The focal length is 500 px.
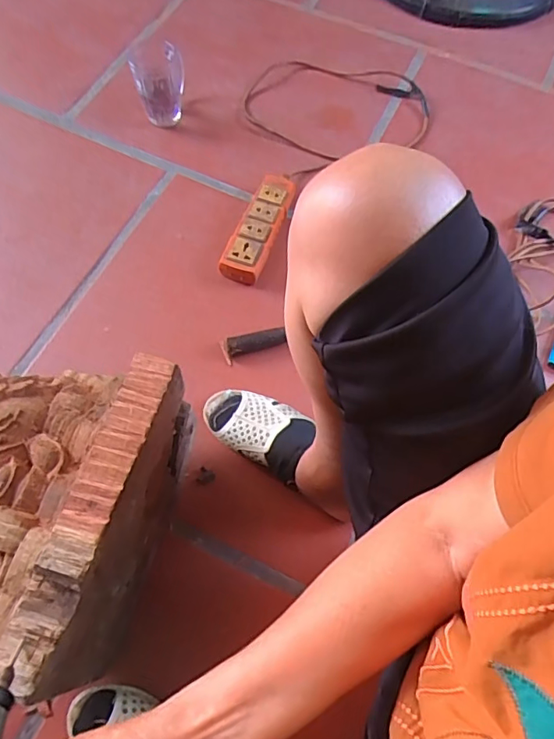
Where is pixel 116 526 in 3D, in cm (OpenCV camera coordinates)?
(-14.0, 13.6, 43.9)

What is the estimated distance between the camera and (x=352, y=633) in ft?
1.03

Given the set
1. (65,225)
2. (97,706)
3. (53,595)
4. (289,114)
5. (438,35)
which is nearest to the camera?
(53,595)

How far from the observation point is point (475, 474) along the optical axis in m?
0.32

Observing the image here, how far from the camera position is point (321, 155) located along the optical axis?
908mm

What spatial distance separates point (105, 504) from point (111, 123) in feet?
2.58

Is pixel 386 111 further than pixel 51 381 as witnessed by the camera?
Yes

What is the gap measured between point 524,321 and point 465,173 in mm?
699

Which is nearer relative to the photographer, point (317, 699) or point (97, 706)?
point (317, 699)

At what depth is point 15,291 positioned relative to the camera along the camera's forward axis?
2.528ft

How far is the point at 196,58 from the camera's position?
108.6 centimetres

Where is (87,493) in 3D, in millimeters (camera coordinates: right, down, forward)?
(-162, 106, 431)

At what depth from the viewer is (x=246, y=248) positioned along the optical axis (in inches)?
30.40

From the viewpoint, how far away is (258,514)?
64.4 cm

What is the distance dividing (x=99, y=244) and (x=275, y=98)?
0.46 meters

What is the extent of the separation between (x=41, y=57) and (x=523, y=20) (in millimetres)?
1004

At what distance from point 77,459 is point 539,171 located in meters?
0.90

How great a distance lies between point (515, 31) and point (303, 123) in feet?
1.78

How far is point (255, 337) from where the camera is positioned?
714mm

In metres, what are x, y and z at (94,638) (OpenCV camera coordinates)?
(-0.174, 0.257, 0.483)

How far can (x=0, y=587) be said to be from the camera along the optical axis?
41.4 cm

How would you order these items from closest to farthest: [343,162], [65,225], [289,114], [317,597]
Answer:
[343,162], [317,597], [65,225], [289,114]

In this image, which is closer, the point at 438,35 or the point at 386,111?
the point at 386,111
